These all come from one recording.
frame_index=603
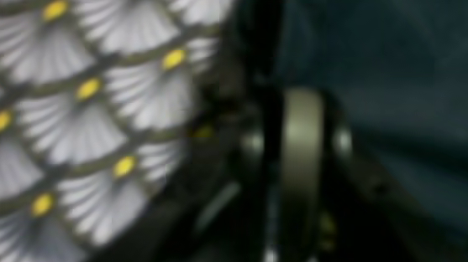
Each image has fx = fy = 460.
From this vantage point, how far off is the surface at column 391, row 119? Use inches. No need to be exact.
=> 6
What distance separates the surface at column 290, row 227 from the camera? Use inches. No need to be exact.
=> 4
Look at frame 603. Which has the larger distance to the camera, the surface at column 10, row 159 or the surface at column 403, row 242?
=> surface at column 10, row 159
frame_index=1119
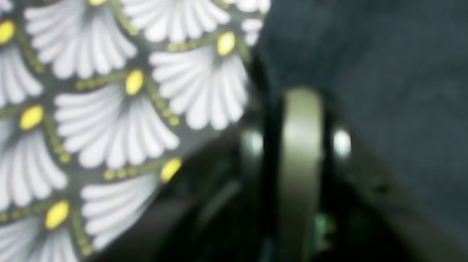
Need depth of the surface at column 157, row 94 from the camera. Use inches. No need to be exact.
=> 5
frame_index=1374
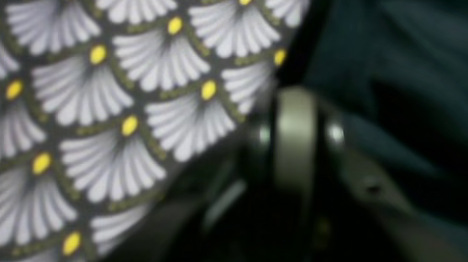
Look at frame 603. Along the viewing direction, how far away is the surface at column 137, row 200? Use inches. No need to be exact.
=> 6
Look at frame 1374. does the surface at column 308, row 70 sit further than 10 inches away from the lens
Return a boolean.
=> false
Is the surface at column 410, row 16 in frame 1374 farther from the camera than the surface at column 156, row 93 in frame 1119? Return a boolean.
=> true
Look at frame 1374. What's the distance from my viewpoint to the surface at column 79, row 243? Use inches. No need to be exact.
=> 5
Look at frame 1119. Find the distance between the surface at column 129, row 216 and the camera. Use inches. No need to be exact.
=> 5
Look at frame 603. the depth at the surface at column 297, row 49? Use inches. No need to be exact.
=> 6
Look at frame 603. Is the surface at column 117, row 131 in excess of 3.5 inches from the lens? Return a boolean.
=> true
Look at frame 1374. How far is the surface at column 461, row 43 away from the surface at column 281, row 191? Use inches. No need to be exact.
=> 4
